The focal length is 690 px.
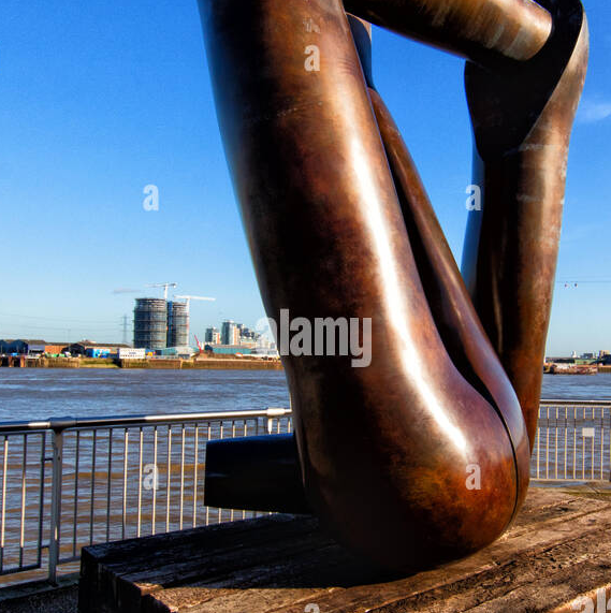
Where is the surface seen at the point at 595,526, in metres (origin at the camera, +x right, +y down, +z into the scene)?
(1.76, 1.34, 4.06)

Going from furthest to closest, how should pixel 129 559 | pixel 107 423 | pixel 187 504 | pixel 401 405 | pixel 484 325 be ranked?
1. pixel 187 504
2. pixel 107 423
3. pixel 484 325
4. pixel 129 559
5. pixel 401 405

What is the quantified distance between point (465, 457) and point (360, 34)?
2561 millimetres

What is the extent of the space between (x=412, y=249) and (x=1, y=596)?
4186mm

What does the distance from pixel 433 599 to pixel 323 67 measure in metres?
2.23

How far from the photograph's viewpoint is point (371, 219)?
2850 millimetres

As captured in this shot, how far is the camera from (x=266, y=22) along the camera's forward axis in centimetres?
296

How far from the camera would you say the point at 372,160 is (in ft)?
9.65

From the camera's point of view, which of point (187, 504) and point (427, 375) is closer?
point (427, 375)

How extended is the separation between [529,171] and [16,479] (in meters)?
14.7

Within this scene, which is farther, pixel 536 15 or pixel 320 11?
pixel 536 15

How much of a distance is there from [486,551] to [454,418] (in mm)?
1028

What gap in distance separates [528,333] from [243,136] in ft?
7.45

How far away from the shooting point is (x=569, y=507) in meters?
4.62

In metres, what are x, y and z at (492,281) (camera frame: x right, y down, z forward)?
(1.14, -0.13, 4.27)

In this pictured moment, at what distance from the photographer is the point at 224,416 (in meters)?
6.97

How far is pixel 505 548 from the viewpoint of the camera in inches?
140

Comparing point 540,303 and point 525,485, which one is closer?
point 525,485

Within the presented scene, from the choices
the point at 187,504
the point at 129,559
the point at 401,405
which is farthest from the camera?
the point at 187,504

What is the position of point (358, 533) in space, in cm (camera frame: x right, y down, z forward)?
(23, 97, 285)

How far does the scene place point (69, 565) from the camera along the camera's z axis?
22.0 feet

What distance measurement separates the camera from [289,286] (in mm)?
2792

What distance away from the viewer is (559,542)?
366cm
